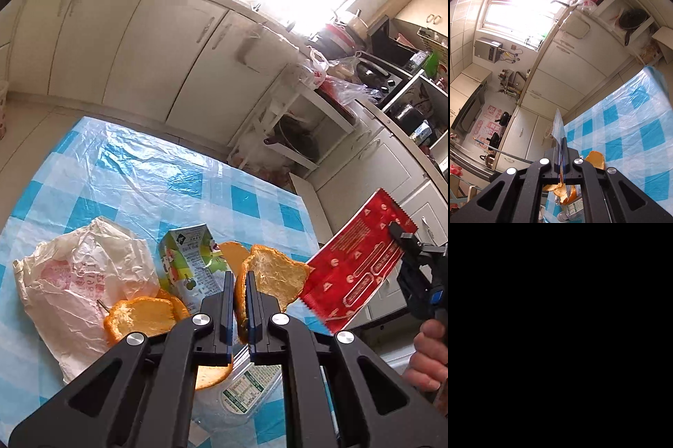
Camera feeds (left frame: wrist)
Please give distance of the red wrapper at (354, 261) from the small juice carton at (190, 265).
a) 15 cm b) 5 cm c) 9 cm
a
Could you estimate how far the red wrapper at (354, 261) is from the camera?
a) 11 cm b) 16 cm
b
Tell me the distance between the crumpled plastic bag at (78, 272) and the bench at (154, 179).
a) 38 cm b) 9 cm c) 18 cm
c
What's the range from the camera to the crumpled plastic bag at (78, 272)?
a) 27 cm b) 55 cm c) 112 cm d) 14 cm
d
